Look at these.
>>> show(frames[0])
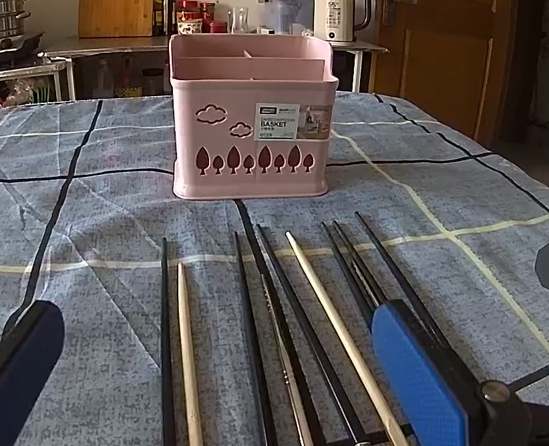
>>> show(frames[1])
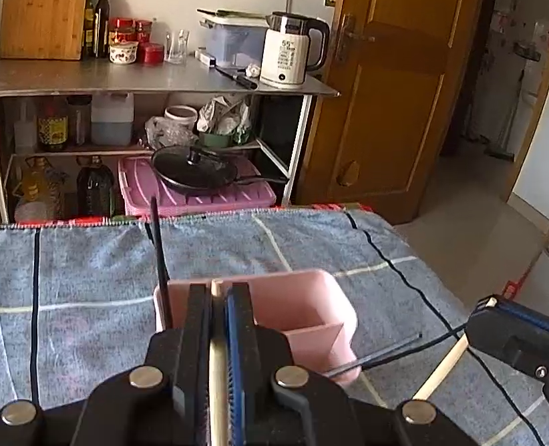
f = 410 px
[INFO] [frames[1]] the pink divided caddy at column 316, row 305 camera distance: 0.35 m
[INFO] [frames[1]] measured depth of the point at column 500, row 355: 0.14 m
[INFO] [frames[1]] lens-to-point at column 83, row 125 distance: 1.36 m
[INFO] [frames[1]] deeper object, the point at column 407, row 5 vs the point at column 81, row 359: The point at column 407, row 5
